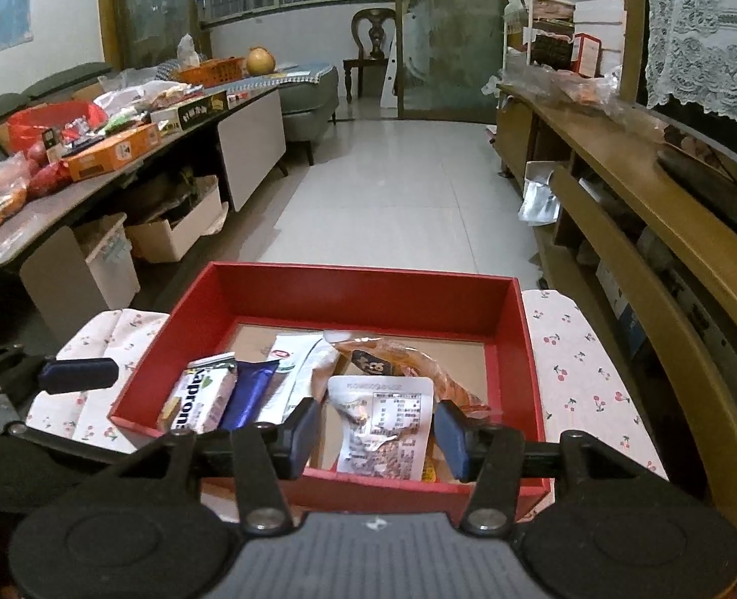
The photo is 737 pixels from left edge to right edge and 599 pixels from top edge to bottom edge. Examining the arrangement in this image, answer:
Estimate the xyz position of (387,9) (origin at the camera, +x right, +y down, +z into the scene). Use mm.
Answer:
(163, -2712, 2737)

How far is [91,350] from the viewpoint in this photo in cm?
33.4

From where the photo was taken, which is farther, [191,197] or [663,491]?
[191,197]

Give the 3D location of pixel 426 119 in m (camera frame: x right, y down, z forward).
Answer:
(0.385, -1.219, 2.326)

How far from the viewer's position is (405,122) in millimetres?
2262

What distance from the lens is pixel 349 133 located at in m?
2.074

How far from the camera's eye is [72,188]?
492mm

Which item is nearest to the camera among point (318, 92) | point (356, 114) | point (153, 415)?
point (153, 415)

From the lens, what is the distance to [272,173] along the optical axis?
5.113ft

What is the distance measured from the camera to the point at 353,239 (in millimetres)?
1082

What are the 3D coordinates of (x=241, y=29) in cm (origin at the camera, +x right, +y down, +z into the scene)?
(-121.8, -262.4, 279.0)

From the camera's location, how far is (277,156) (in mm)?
1363

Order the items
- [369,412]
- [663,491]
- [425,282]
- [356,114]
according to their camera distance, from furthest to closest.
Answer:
[356,114], [425,282], [369,412], [663,491]

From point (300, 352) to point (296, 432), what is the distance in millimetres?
225

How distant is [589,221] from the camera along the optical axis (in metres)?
0.538

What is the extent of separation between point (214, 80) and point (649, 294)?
1.761 m

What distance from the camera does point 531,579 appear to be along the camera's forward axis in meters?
0.039

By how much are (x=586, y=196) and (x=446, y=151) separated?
1.317m

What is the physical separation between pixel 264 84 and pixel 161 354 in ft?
4.610

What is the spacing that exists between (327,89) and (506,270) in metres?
1.248

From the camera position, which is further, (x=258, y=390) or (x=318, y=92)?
(x=318, y=92)

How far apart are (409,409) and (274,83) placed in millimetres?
1508

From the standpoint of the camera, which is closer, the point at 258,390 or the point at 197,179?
the point at 258,390
